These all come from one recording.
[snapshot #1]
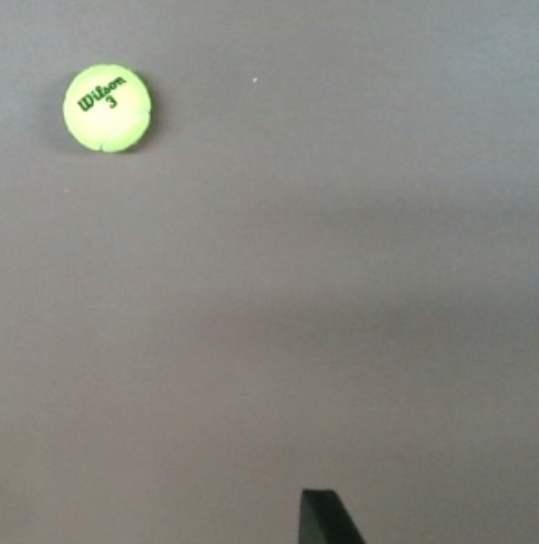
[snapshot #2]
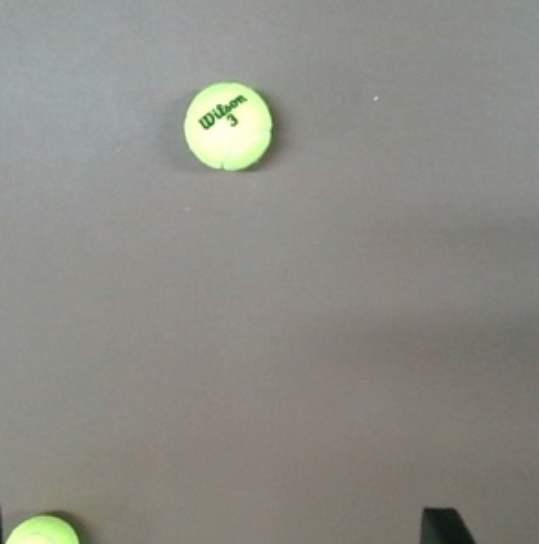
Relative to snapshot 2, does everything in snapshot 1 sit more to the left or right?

left

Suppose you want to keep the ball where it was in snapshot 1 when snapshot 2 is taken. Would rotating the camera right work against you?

no

